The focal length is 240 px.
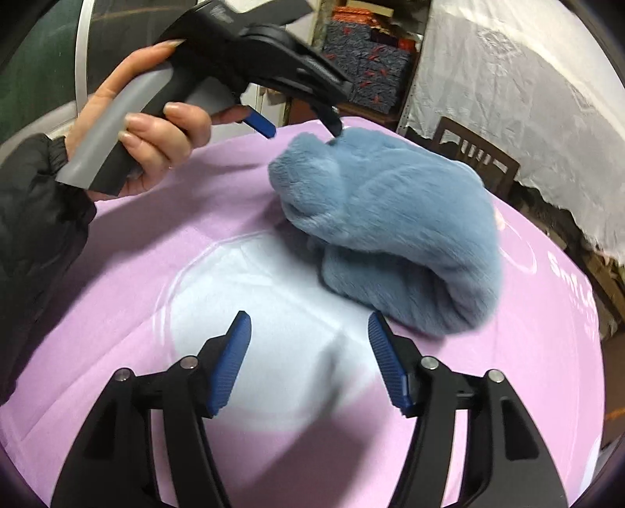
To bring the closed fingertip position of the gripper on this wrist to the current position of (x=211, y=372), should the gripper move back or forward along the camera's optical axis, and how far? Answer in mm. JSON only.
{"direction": "back", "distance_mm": 59}

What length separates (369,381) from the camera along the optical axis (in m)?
0.148

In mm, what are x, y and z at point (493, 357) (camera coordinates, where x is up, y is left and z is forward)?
(-100, -182, 169)

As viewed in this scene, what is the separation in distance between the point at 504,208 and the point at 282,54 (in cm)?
57.5

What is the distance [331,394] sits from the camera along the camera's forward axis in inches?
5.43

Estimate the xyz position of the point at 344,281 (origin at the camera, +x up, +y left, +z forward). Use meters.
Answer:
(-0.020, -0.027, 0.183)

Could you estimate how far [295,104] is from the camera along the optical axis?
115.8cm

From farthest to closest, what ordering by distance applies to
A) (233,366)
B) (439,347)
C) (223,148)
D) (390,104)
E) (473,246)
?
(390,104), (223,148), (439,347), (473,246), (233,366)

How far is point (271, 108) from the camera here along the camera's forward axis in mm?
1145

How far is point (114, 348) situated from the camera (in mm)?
119

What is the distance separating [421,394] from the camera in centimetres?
6.4

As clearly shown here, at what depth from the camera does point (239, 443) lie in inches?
4.12

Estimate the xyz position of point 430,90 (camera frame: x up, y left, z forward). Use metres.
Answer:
(0.681, -0.501, 0.722)

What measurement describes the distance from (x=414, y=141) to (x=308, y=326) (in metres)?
1.128

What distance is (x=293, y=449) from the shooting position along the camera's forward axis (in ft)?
0.357

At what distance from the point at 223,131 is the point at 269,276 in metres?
1.148

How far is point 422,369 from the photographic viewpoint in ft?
0.229

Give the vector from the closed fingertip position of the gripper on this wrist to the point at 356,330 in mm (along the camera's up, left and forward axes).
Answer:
(-20, -35, 46)

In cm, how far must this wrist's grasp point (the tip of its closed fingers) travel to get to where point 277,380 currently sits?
4.9

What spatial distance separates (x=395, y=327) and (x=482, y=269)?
0.283 ft

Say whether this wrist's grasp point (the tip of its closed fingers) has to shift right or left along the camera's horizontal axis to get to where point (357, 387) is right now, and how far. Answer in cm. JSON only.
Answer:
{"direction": "right", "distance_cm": 3.2}

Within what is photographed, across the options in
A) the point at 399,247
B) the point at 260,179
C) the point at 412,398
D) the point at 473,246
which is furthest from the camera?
the point at 260,179

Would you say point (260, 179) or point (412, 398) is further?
point (260, 179)

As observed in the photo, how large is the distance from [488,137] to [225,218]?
1.025 metres

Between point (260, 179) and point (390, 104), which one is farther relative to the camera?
point (390, 104)

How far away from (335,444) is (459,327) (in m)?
0.114

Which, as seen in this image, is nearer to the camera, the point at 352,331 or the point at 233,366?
the point at 233,366
